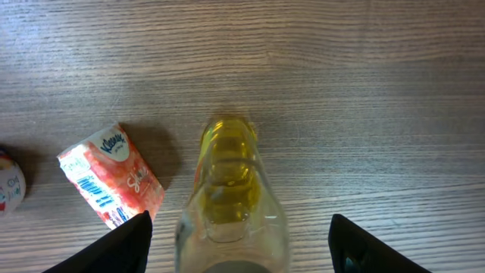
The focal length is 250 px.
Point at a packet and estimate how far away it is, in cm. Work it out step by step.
Location: (104, 167)
Endpoints: (86, 200), (144, 161)
Size in pixels = sqrt((144 - 86)^2 + (200 - 161)^2) = 70 px
Physical size: about 4.8 cm
Distance from the camera = focal length * physical size / size in pixels = 250 * 4.8 / 70 = 17.1 cm
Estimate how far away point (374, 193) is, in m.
0.234
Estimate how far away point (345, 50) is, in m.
0.192
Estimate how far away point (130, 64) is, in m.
0.187
